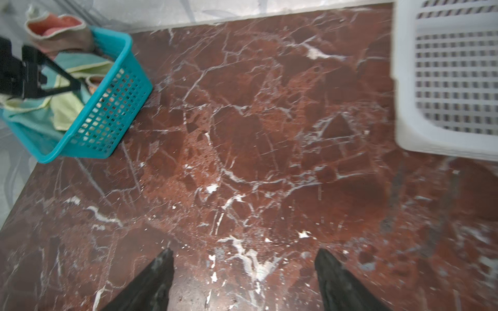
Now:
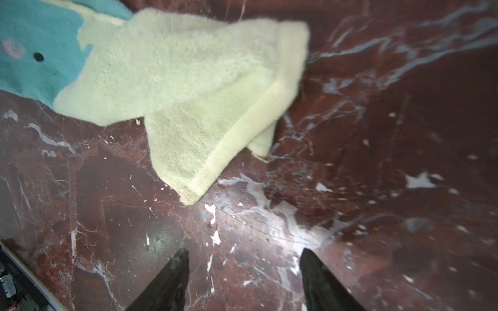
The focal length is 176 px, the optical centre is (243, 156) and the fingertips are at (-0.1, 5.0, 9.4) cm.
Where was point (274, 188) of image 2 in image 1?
[246, 242]
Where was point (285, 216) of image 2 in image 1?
[252, 257]
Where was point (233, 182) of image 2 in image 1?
[226, 240]
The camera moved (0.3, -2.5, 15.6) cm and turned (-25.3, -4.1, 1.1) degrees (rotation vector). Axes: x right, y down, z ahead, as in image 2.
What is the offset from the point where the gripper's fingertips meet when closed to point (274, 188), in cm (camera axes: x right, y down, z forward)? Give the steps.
Match in image 1: (246, 242)
Lens distortion: small, but non-square pixels can throw off triangulation
Depth by eye ≈ 12.8 cm
Right of the camera = (x - centre x) * depth / focal length = (274 - 243) * 12.8 / 176 = 2.3 cm
Down from the camera = (y - centre y) * depth / focal length = (188 - 156) * 12.8 / 176 = 2.3 cm
From the fingertips = (right, down, depth) - fingertips = (2.3, 2.3, 12.8) - (-0.1, 5.0, 9.4) = (2.4, -2.7, 3.4) cm
Would closing now pinch that exact spot? no
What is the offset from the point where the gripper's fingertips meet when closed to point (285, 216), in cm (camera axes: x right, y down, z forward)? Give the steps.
Match in image 1: (252, 257)
Lens distortion: small, but non-square pixels can throw off triangulation
Depth by eye ≈ 12.7 cm
Right of the camera ≈ 3.1 cm
Down from the camera ≈ 4.0 cm
From the fingertips = (right, down, depth) - fingertips = (3.1, 4.0, 12.7) - (-0.1, 5.0, 9.4) = (3.2, -1.0, 3.3) cm
Would closing now pinch that exact spot? no
